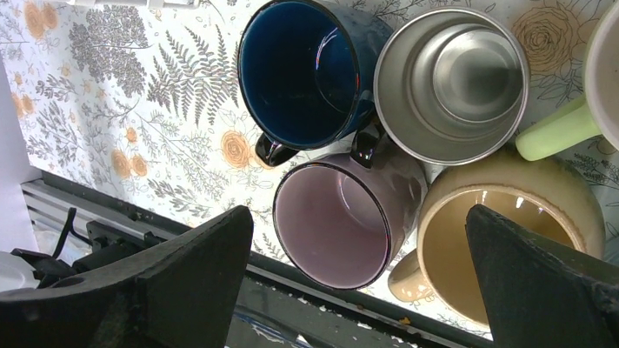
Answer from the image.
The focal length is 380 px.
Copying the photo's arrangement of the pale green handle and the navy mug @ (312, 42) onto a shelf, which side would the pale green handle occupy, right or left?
right
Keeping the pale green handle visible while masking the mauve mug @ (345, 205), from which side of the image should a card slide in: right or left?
left
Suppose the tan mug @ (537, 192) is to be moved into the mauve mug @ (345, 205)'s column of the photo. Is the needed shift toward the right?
no
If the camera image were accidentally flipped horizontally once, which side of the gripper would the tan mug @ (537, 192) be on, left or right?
left
